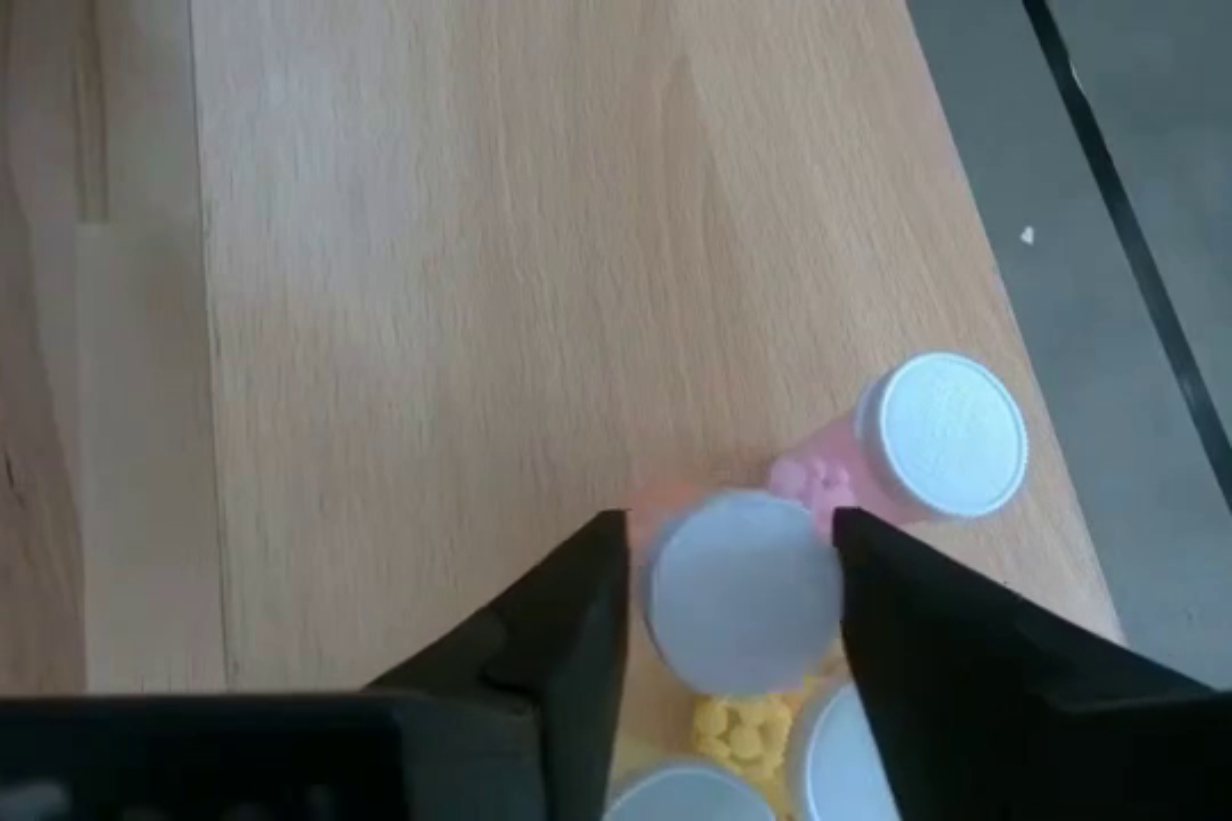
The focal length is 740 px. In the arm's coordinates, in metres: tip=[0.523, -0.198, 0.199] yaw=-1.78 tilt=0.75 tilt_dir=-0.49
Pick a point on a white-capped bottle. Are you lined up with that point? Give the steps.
White-capped bottle: at (744, 605)
Going straight down, the gripper lands at: (743, 535)
Error right in the picture ≈ -0.003 m
Error up in the picture ≈ -0.011 m
Picture right, in the arm's axes = (cos(yaw), sin(yaw)) = (cos(-1.78), sin(-1.78)) = (-0.208, -0.978)
Picture up, in the arm's axes = (-sin(yaw), cos(yaw)) = (0.978, -0.208)
Move = error right × picture right + error up × picture up = -0.003 × (-0.208, -0.978) + (-0.011) × (0.978, -0.208) = (-0.010, 0.005) m
Goal = tip + move = (0.523, -0.198) + (-0.010, 0.005) = (0.513, -0.193) m
Length of the move = √((-0.010)² + 0.005²) = 0.011 m
Lined up (within 0.02 m)? 0.011 < 0.02, so yes
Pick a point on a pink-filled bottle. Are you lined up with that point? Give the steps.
Pink-filled bottle: at (947, 434)
Going straight down, the gripper lands at: (743, 535)
Error right in the picture ≈ 0.029 m
Error up in the picture ≈ 0.015 m
Picture right, in the arm's axes = (cos(yaw), sin(yaw)) = (cos(-1.78), sin(-1.78)) = (-0.208, -0.978)
Picture up, in the arm's axes = (-sin(yaw), cos(yaw)) = (0.978, -0.208)
Move = error right × picture right + error up × picture up = 0.029 × (-0.208, -0.978) + 0.015 × (0.978, -0.208) = (0.009, -0.031) m
Goal = tip + move = (0.523, -0.198) + (0.009, -0.031) = (0.532, -0.229) m
Length of the move = √(0.009² + (-0.031)²) = 0.032 m
Lined up (within 0.02 m)? 0.032 ≥ 0.02, so no
